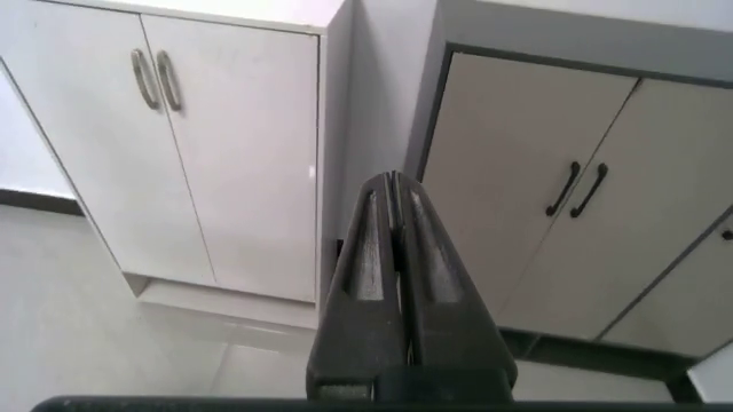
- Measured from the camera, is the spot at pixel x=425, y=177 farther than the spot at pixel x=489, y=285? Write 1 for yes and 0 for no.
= 0
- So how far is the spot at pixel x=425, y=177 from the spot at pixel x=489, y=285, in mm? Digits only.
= 353
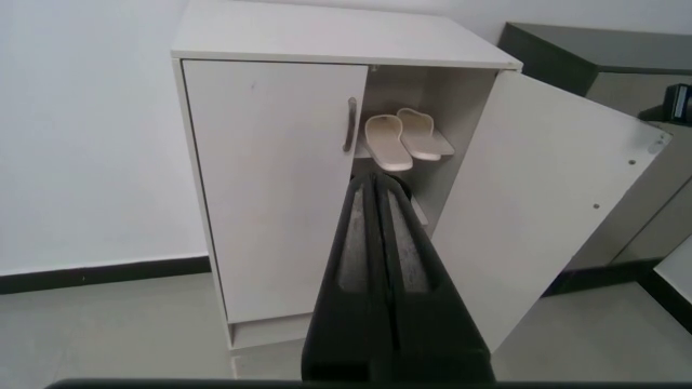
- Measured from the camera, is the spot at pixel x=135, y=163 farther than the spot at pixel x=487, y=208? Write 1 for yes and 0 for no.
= 1
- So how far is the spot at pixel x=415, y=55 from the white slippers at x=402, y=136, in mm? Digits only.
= 200
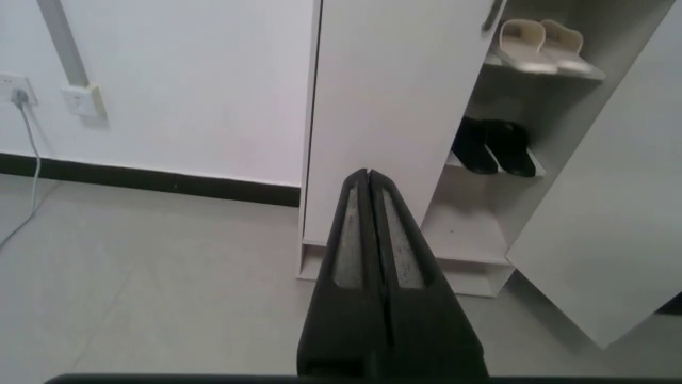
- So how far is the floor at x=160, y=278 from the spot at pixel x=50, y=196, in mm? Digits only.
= 411
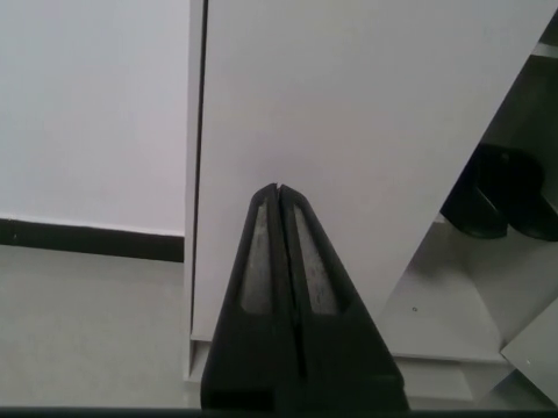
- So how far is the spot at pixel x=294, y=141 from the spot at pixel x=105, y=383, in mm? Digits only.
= 468
